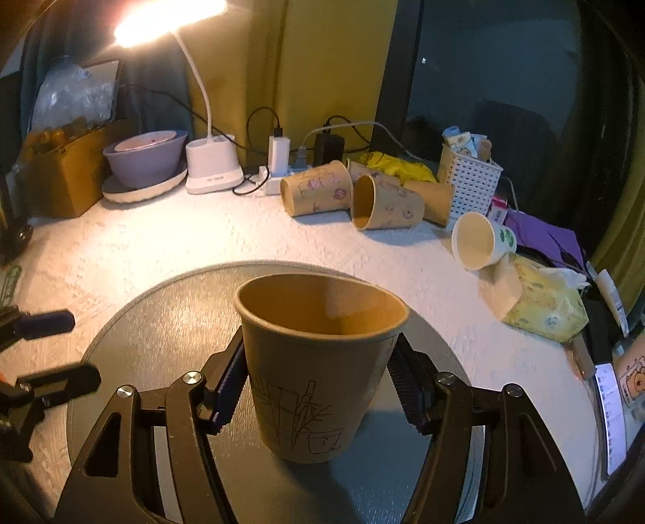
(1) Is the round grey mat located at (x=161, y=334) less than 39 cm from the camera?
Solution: Yep.
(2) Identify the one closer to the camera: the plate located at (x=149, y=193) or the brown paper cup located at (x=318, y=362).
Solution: The brown paper cup.
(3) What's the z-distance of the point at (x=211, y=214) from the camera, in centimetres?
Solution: Approx. 31.2 cm.
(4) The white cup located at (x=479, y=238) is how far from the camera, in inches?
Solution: Approx. 10.0 in.
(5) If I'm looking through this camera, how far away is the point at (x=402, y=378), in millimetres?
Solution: Approx. 84 mm.
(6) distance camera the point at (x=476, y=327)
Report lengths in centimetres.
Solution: Approx. 20.4 cm.
